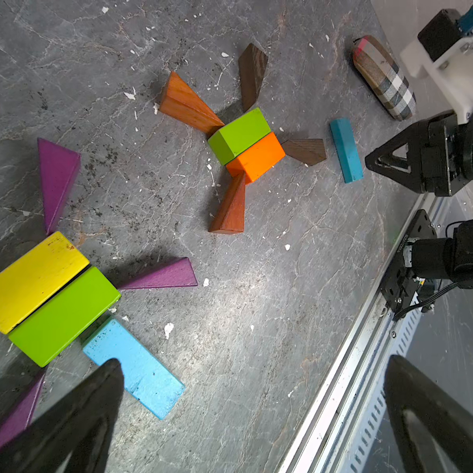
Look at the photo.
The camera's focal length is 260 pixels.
Question: Quick check: fingertips to the yellow brick @ <19, 289>, along the approach axis, how far?
Options: 69mm | 41mm
Answer: 69mm

Question: Lateral shift needed to align the end effector with the green brick @ <43, 336>?
Options: 135mm to the right | 135mm to the left
Answer: 135mm to the left

Question: The green brick @ <43, 336>: still ahead of the fingertips after they advance 40mm in the direction they face?
Options: Yes | No
Answer: Yes

Question: Should the jaws be shifted right to match up with the yellow brick @ <19, 289>?
Options: Yes | No
Answer: No

